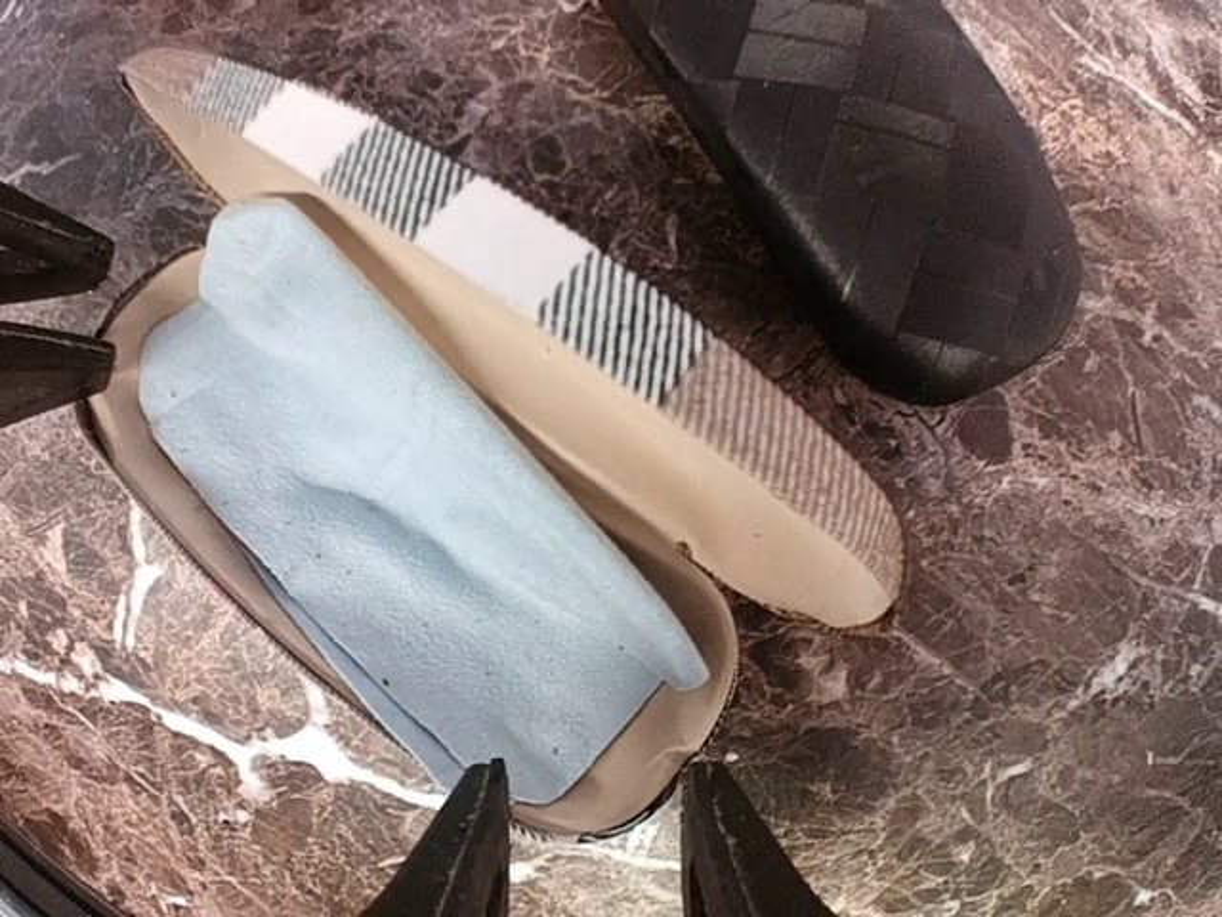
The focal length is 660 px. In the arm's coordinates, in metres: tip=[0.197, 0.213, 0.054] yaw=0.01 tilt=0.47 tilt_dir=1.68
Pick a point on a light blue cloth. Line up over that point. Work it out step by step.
Light blue cloth: at (447, 577)
Where the gripper would land: (602, 738)
Offset right in the picture: about -0.030 m
Offset up in the picture: about 0.030 m
Picture right, in the arm's axes = (cos(yaw), sin(yaw)) = (cos(0.01), sin(0.01)) = (1.000, 0.010)
Picture up, in the arm's axes = (-sin(yaw), cos(yaw)) = (-0.010, 1.000)
Move = offset right * picture right + offset up * picture up = -0.030 * (1.000, 0.010) + 0.030 * (-0.010, 1.000) = (-0.030, 0.030) m
Goal = tip + move = (0.197, 0.213) + (-0.030, 0.030) = (0.167, 0.243) m
Length of the move = sqrt((-0.030)^2 + 0.030^2) = 0.042 m
Lined up before the move (within 0.02 m)? 0.042 >= 0.02, so no
